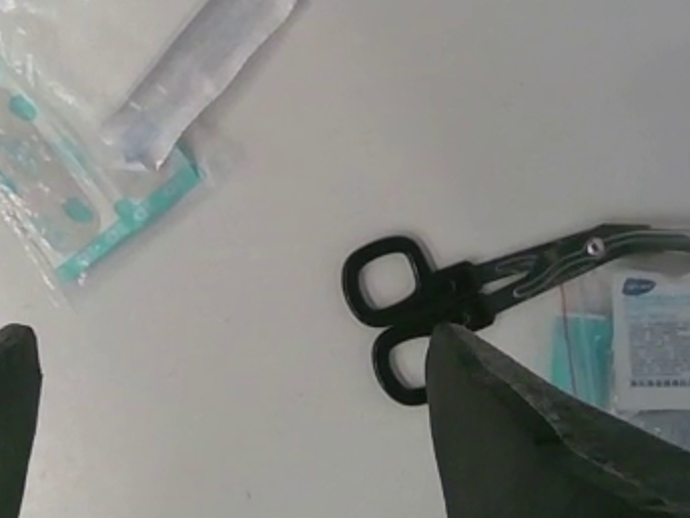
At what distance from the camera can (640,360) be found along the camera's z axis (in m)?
0.31

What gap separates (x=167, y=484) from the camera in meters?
0.32

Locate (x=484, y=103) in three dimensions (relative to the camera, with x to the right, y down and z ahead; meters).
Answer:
(0.050, -0.057, 0.325)

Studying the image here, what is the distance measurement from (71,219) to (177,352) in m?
0.06

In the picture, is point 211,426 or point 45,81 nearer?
point 45,81

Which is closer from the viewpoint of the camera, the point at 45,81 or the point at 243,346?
the point at 45,81

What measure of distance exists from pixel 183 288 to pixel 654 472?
0.25 m

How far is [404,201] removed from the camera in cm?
32.4

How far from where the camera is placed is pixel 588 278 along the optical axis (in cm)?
32.7

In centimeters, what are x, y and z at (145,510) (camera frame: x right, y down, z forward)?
(-7.6, 9.5, 32.0)

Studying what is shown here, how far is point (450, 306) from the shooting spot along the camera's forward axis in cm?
32.3

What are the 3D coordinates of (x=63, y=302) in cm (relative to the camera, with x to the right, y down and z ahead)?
(-10.7, 1.6, 31.6)

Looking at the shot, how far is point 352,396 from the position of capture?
12.75 inches

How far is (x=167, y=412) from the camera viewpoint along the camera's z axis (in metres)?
0.32

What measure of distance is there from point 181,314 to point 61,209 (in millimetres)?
59

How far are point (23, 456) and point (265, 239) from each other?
19.3 cm

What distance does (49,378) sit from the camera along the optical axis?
31.7 centimetres

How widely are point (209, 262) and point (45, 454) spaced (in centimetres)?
9.7

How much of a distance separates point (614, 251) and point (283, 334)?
124 millimetres

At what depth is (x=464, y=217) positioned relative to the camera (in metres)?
0.33
